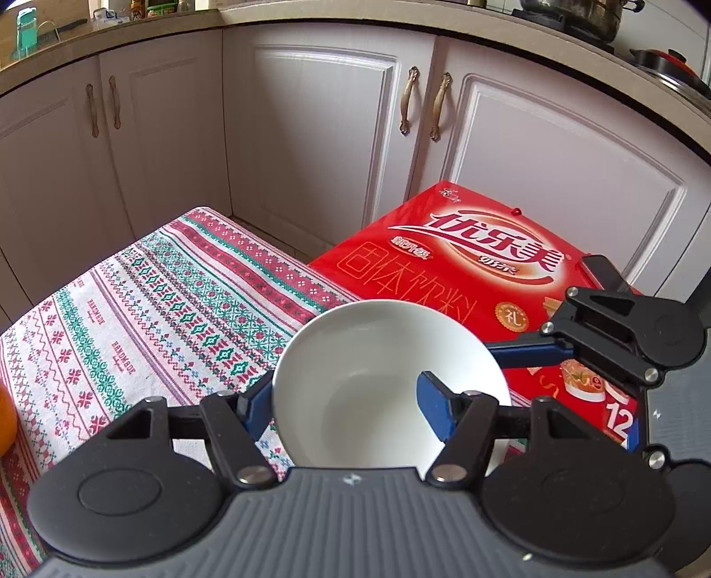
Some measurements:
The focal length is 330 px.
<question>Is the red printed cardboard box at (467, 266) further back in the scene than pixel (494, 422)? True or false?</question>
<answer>true</answer>
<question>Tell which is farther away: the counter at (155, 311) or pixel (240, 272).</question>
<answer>For the counter at (155, 311) versus pixel (240, 272), the deeper object is pixel (240, 272).</answer>
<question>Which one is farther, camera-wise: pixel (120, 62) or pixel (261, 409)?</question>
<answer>When pixel (120, 62) and pixel (261, 409) are compared by camera distance, the farther is pixel (120, 62).</answer>
